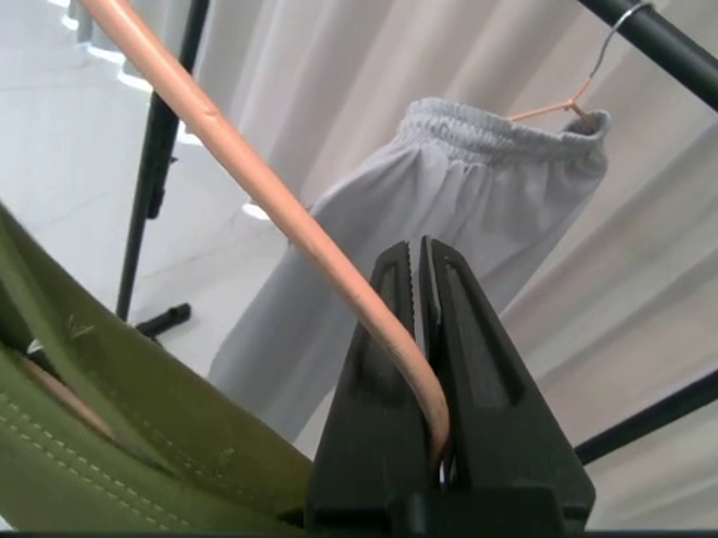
The z-distance from the camera to the point at (552, 224) is 0.49 m.
From where the picture was taken, the point at (51, 67) is about 1.70 m away.
The depth at the point at (389, 76) is 1.27 m.
Checking the point at (597, 295) against the point at (283, 94), the one with less depth is the point at (597, 295).
The distance from the camera to the point at (163, 236) is 1.46 m.
